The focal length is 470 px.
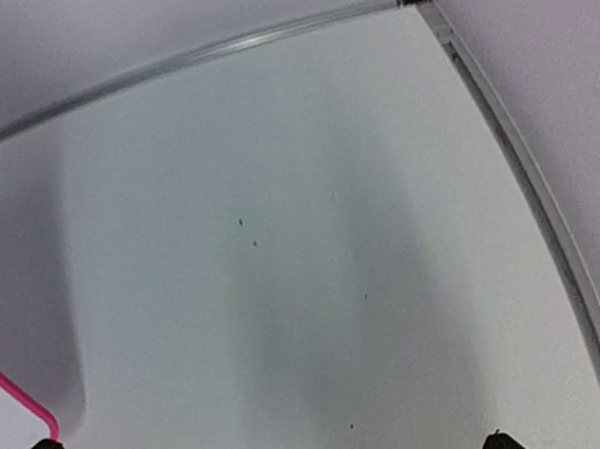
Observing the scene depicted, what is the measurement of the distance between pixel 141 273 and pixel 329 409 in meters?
0.17

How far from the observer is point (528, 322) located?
0.28 meters

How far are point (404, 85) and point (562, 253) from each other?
0.19 meters

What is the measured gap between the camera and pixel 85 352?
323 millimetres

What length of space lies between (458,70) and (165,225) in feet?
0.96

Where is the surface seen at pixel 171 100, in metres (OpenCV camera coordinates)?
(-0.122, -0.120, 0.433)

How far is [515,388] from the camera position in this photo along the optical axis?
0.862ft

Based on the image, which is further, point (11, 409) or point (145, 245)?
point (145, 245)

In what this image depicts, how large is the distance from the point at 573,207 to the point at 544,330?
95 mm

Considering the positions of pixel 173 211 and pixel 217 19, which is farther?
pixel 217 19

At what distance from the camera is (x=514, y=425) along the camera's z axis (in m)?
0.25

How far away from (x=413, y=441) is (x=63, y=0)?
0.48 m

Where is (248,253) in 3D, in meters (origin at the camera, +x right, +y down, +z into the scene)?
(-0.037, 0.021, 0.340)

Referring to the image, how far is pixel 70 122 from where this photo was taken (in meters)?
0.45

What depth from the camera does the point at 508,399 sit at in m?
0.26

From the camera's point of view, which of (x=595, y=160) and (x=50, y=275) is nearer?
(x=595, y=160)

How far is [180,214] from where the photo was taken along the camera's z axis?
367mm

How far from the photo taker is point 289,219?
1.138 ft

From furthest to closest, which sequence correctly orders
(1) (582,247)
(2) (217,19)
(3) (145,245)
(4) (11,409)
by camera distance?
(2) (217,19)
(3) (145,245)
(1) (582,247)
(4) (11,409)

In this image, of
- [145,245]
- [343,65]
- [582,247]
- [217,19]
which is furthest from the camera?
[217,19]

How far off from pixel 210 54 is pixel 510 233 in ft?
1.13

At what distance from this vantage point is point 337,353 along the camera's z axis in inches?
11.59

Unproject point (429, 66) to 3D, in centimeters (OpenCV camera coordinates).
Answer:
(11.7, -14.1, 39.6)
